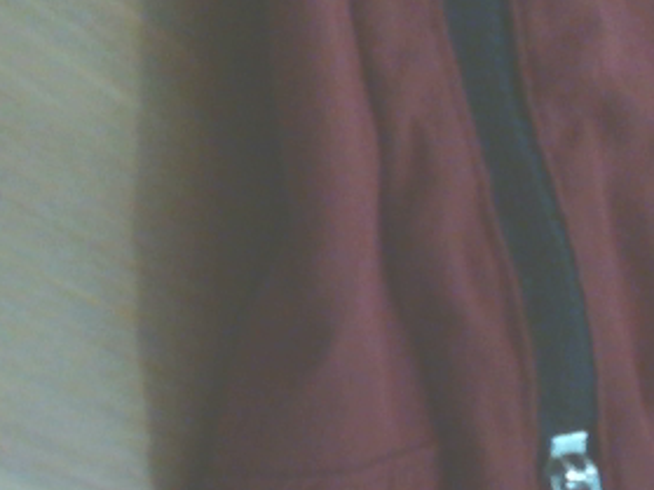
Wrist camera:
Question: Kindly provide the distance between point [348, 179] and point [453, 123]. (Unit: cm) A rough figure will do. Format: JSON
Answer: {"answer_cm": 2}

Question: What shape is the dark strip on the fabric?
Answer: It's a long, narrow band with a gentle curve.

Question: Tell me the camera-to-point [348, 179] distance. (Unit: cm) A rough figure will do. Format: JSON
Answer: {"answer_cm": 16}

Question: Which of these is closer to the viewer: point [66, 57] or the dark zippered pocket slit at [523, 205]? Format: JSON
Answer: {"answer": "point [66, 57]"}

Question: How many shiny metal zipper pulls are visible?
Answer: Just one.

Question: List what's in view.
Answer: A reddish fabric item with a dark zipper and a shiny metal zipper pull, lying on a pale surface.

